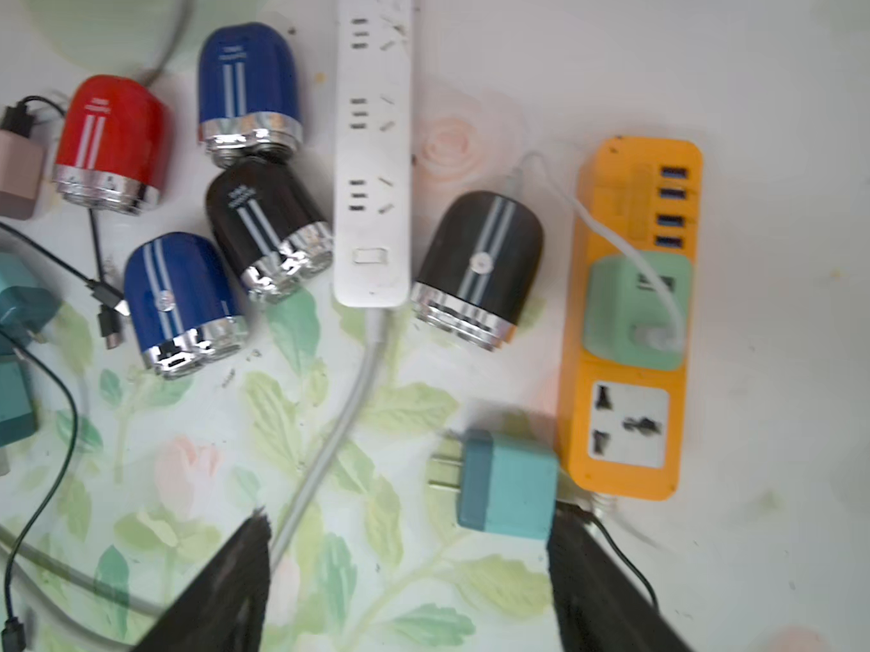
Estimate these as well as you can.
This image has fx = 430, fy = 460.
Q1. If the red shaver were pushed sideways toward the image's middle, would it go left or right?
A1. Right.

Q2. If the camera pans left, does the red shaver leave the frame earlier or later than whatever is at the centre right now?
A2. Later.

Q3. To move the view from the lone teal adapter over to the long white power strip at x=374, y=87, should the frame pan left or right?
A3. Left.

Q4. On a mirror-reversed display of this view, which side of the lone teal adapter would the long white power strip at x=374, y=87 show up on, right or left?
A4. Right.

Q5. Tearing strips off a print of this image starting at its bottom, which of the long white power strip at x=374, y=87 or the stubby orange power strip at x=604, y=200 is torn away first?
A5. The stubby orange power strip.

Q6. Suppose the gripper grabbed at its current spot and missed the stubby orange power strip at x=604, y=200; from the camera's view, was the miss to the left or right of the stubby orange power strip at x=604, y=200?
A6. Left.

